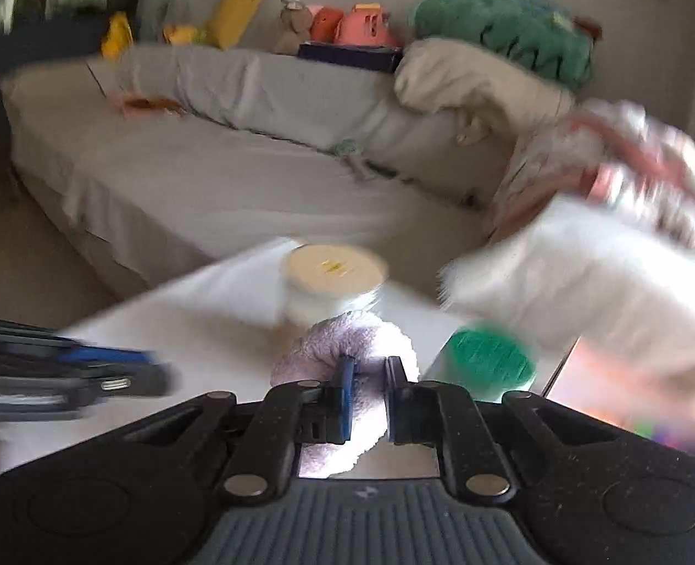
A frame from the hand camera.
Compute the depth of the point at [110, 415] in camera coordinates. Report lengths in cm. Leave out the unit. 26.0
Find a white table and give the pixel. [207, 315]
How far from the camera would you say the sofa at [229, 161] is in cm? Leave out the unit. 96.7
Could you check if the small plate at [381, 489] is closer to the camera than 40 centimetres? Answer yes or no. No small plate visible.
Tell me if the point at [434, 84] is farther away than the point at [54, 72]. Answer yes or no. No.
